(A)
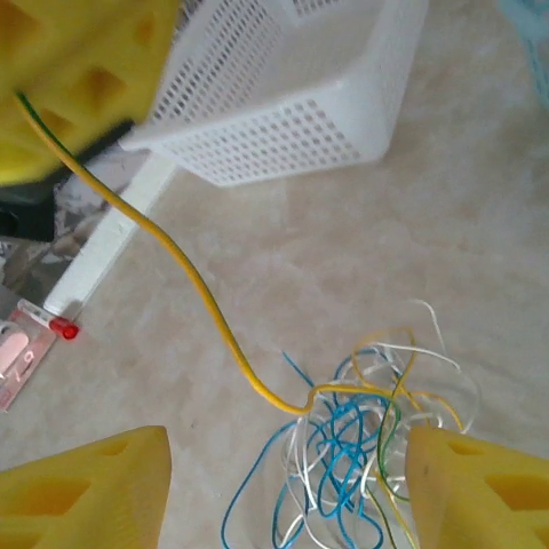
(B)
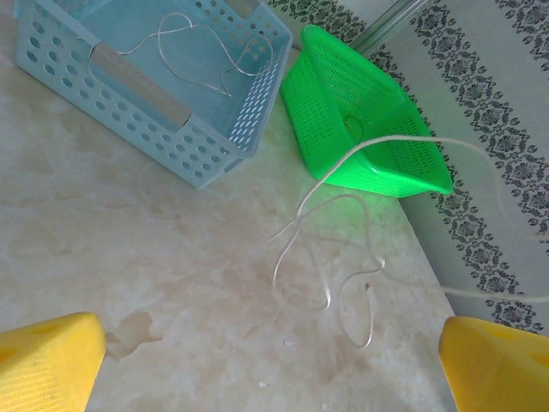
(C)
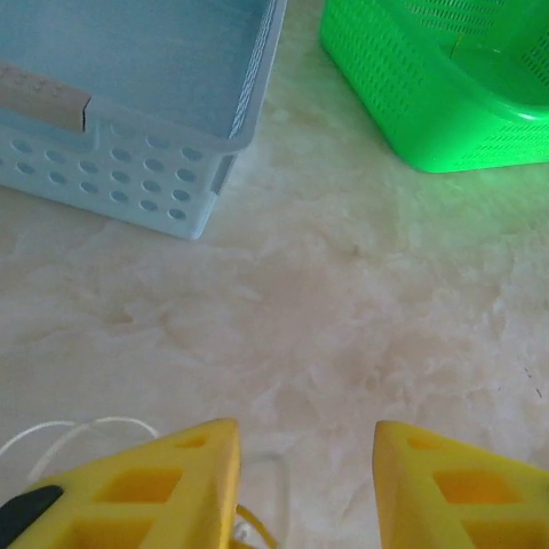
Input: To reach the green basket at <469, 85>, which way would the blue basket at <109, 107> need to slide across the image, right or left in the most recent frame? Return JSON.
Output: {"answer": "right"}
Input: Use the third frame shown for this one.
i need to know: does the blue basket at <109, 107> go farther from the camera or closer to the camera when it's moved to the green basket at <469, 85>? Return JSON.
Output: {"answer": "farther"}
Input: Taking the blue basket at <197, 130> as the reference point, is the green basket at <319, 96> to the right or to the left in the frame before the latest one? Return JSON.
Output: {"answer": "right"}
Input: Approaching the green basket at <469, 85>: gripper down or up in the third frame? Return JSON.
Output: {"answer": "up"}
